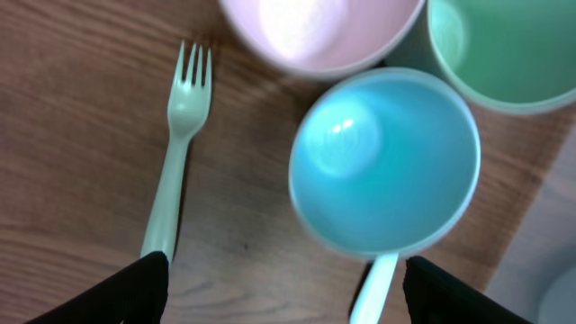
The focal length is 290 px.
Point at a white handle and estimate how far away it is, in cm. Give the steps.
Position in the image: (363, 305)
Opposite edges: (363, 285), (387, 293)
Size in the image = sqrt((387 - 363)**2 + (293 - 285)**2) = 25 px
Real size ~ 1.9 cm
Distance = focal length * real size / size in the image = 290 * 1.9 / 25 = 22.0 cm
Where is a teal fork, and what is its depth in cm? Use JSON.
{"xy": [189, 103], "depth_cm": 18.2}
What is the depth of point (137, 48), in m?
0.179
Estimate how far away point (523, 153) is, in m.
0.201
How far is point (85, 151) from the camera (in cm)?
19.3
